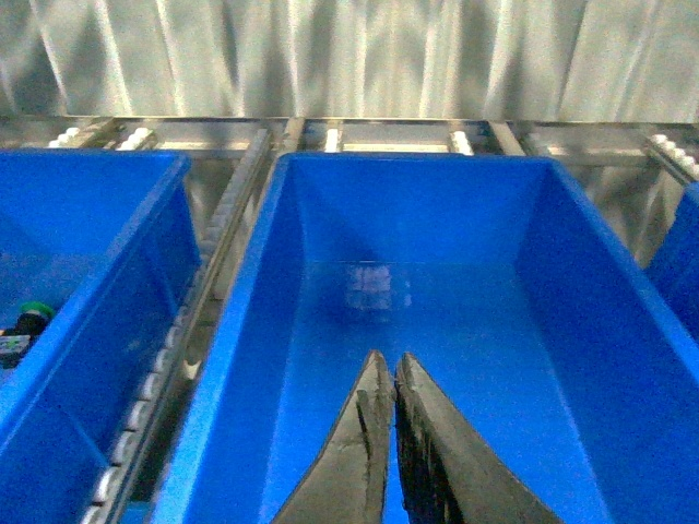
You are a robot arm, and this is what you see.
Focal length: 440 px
Input: The spot at pixel <382, 241> nearer to the lens than the spot at pixel <162, 307>? Answer yes or no.
Output: No
Input: Find the distance between the spot at pixel <156, 193> and the camera. Answer in a sentence.
Output: The distance from the camera to the spot at pixel <156, 193> is 500 mm.
Input: How far do you reckon the spot at pixel <559, 380> is from the spot at pixel <382, 241>? Answer in a sentence.
Output: As the crow flies, the spot at pixel <559, 380> to the spot at pixel <382, 241> is 294 mm.
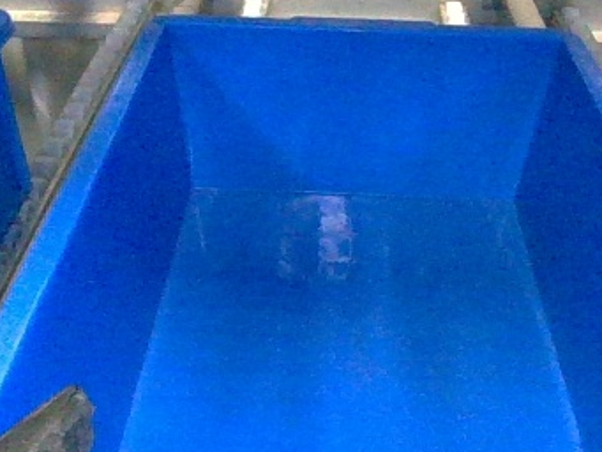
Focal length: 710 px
Input: The spot at pixel <219, 226> nearer to the lens than the spot at pixel <477, 368>? Answer yes or no.
Output: No
Input: Find the distance between the spot at pixel <447, 149> and the camera. Answer in a sentence.
Output: The distance from the camera to the spot at pixel <447, 149> is 668 mm.
Input: How far do you reckon the spot at pixel <184, 278> is from the spot at pixel <477, 368>? Answer in a sentence.
Output: As the crow flies, the spot at pixel <184, 278> to the spot at pixel <477, 368> is 254 mm.
